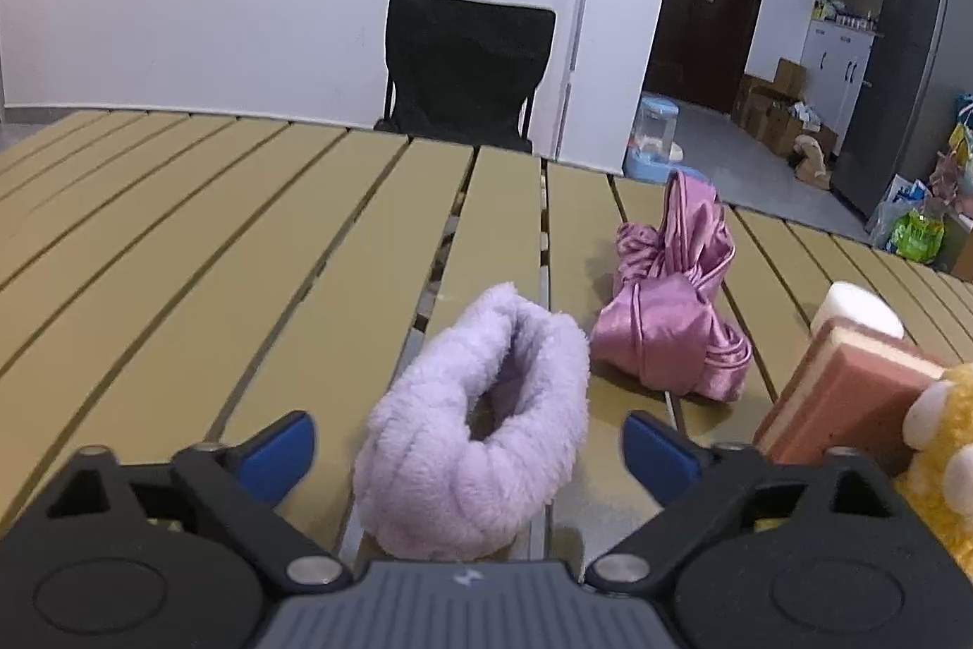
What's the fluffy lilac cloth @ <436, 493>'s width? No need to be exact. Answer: 5 centimetres
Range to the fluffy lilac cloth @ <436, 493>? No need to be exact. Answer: 12 centimetres
